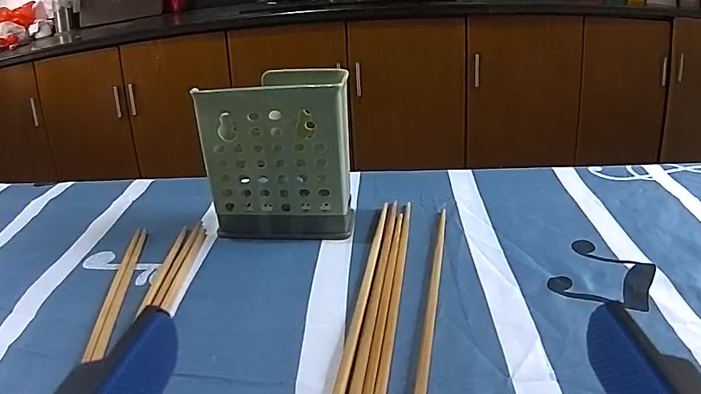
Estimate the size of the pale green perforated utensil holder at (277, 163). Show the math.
Physical size ≈ 15.8 cm
Edge pixels: (269, 70), (275, 239)
Size in pixels = √((275 - 269)² + (239 - 70)²) = 169 px
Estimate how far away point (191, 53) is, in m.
1.452
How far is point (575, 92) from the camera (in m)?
1.604
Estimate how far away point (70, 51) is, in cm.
140.0
